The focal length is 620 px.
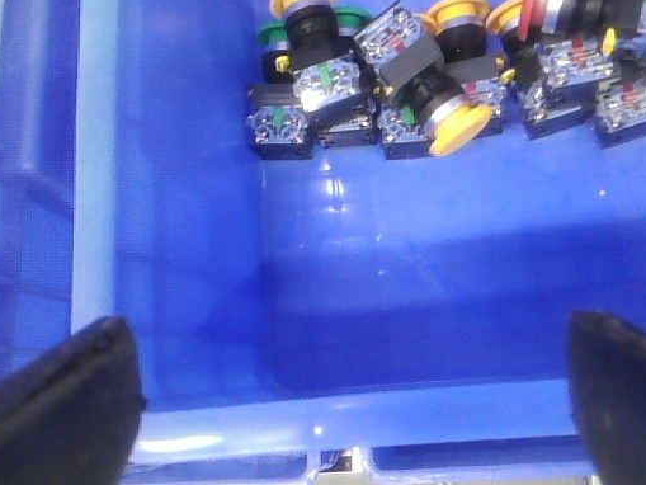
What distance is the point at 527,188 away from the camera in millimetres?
346

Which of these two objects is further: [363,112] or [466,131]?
[363,112]

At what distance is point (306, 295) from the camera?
36.0 cm

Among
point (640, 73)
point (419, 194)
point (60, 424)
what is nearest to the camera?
point (60, 424)

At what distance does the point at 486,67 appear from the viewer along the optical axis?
1.097ft

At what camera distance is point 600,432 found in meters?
0.095

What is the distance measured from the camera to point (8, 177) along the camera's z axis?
24.7 cm

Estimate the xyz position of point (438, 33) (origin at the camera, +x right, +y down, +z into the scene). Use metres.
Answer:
(0.066, -0.119, 0.348)

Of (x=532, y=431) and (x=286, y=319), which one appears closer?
(x=532, y=431)

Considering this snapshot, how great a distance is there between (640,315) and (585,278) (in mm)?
32

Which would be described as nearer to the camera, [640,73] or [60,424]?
[60,424]

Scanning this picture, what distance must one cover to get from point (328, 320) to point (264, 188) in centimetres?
8.9

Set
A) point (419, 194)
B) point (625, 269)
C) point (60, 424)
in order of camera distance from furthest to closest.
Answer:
point (419, 194), point (625, 269), point (60, 424)

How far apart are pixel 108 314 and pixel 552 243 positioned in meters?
0.234

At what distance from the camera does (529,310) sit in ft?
1.088

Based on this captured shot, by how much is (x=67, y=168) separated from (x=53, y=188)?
1.4 cm

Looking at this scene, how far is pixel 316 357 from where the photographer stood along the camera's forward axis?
35.2 centimetres

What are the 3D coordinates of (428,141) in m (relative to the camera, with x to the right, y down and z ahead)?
(0.058, -0.056, 0.339)

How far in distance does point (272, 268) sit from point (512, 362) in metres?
0.143

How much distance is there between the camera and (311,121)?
0.334 metres

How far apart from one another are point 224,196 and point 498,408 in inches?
7.37

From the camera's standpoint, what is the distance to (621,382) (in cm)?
8.9

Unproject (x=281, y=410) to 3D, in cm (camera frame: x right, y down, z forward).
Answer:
(-1.3, 5.1, 19.4)
